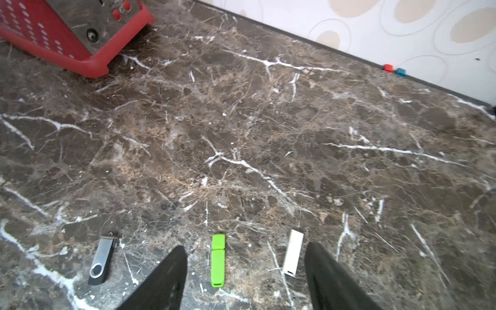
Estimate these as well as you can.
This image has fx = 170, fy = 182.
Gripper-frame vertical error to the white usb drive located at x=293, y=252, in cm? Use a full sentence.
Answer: The gripper's vertical error to the white usb drive located at x=293, y=252, expressed in its own frame, is 14.4 centimetres down.
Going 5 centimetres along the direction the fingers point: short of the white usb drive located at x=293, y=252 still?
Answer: Yes
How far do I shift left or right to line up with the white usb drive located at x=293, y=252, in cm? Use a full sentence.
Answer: The left-right offset of the white usb drive located at x=293, y=252 with respect to the end effector is 6.6 centimetres to the right.
